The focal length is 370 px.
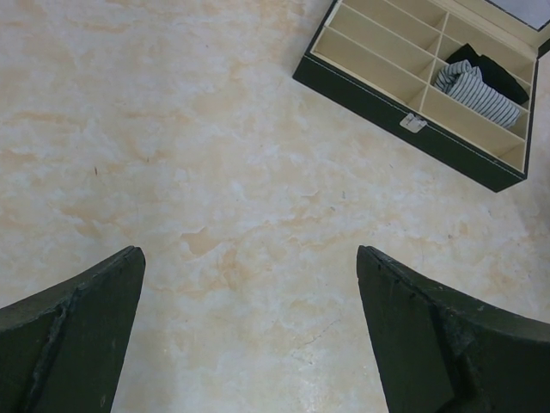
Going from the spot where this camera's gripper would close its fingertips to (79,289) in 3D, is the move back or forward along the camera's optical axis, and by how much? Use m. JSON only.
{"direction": "back", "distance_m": 0.055}

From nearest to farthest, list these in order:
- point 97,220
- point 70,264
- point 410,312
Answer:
point 410,312, point 70,264, point 97,220

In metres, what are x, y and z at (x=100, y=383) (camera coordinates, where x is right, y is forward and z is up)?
(-0.052, 0.105, -0.052)

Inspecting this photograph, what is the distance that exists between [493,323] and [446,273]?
0.430 m

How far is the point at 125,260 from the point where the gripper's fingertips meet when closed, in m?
0.048

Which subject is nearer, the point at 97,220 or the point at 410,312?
the point at 410,312

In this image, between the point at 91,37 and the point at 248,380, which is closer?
the point at 248,380

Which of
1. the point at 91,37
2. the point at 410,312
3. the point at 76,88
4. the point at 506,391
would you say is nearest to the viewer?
the point at 506,391

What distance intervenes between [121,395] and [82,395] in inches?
10.57

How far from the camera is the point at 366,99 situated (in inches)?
19.45

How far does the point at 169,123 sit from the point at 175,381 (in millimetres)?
279

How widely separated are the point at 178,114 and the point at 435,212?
0.354 meters

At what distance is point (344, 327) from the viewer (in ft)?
1.338

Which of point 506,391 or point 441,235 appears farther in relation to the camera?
point 441,235

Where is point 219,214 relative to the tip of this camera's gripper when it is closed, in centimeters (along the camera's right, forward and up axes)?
(-5.2, 26.1, 1.0)

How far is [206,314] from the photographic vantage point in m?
0.368

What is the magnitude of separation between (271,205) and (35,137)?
0.268 m

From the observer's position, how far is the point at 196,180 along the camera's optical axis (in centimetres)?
41.6

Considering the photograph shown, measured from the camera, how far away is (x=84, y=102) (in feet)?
1.341

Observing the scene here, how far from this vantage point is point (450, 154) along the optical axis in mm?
519

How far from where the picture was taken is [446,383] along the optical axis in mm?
84

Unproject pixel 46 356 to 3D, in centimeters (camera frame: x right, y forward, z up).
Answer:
(-5.0, 7.7, -3.3)

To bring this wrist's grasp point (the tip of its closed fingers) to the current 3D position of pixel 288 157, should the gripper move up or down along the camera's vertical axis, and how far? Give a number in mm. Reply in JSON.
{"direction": "up", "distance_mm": 80}

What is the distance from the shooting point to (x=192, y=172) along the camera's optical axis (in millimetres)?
418

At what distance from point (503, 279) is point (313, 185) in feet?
0.913

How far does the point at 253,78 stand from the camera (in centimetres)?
49.4

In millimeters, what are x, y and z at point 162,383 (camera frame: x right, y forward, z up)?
(-104, 334, -163)
